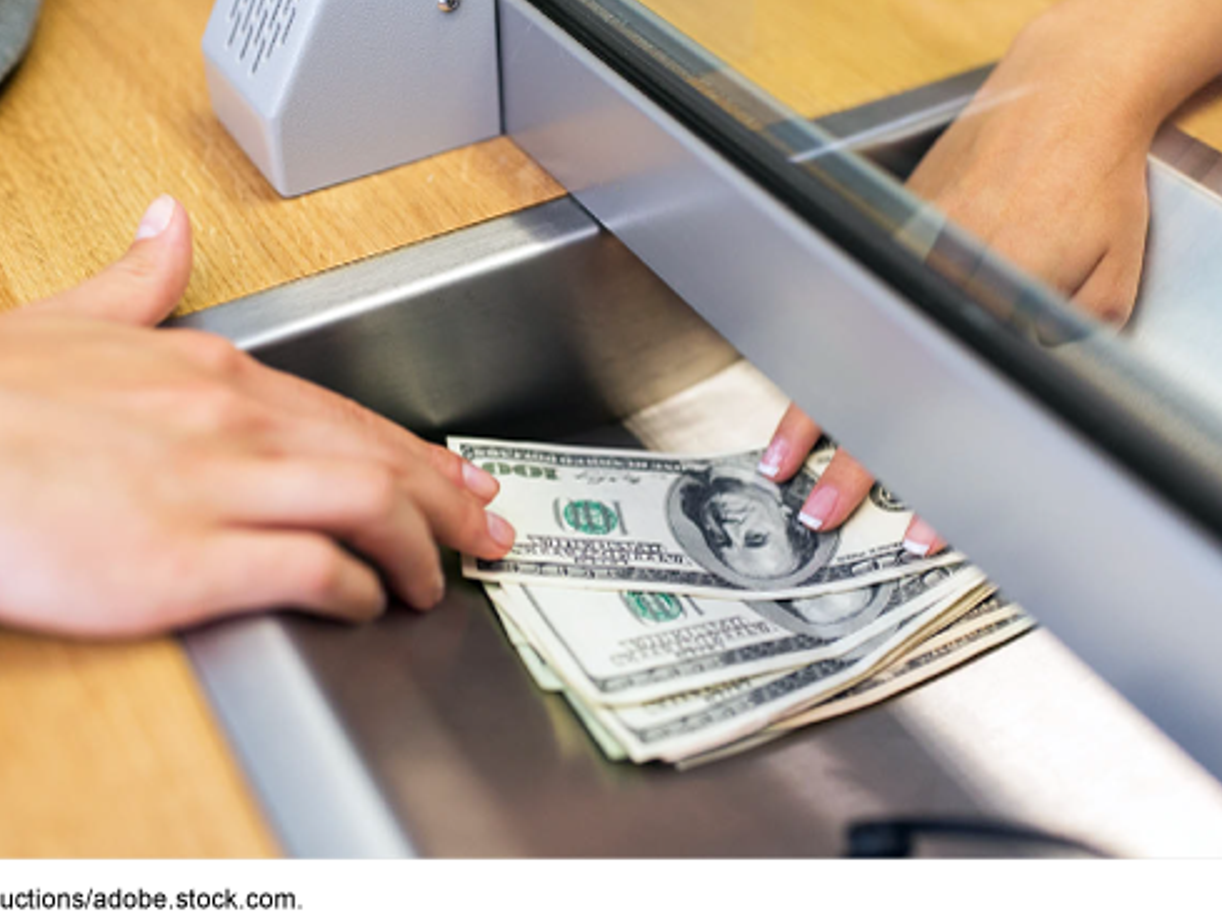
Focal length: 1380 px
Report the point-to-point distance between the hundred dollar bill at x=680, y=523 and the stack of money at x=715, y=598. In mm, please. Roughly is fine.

Approx. 29 mm

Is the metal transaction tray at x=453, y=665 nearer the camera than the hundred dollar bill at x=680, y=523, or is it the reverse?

The metal transaction tray

